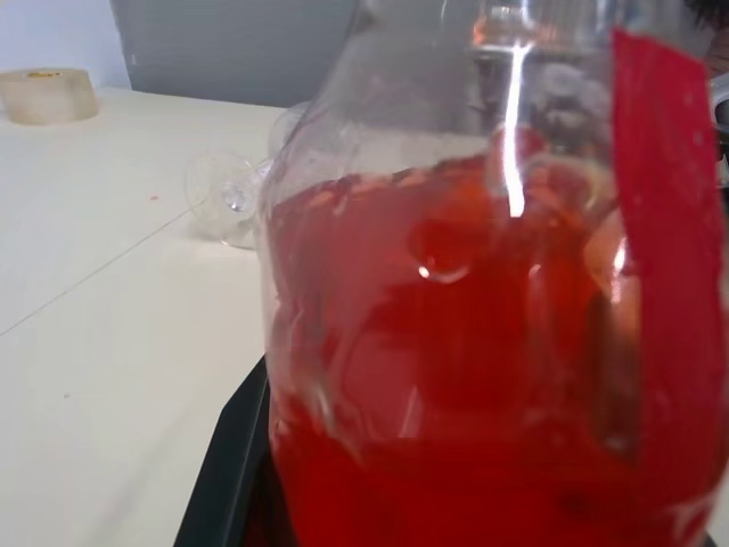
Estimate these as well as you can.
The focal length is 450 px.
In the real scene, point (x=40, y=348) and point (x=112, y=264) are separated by 7.7 centimeters, point to point.
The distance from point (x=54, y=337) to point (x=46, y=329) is 1.0 centimeters.
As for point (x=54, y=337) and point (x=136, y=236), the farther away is point (x=136, y=236).
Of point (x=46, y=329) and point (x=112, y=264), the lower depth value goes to point (x=46, y=329).
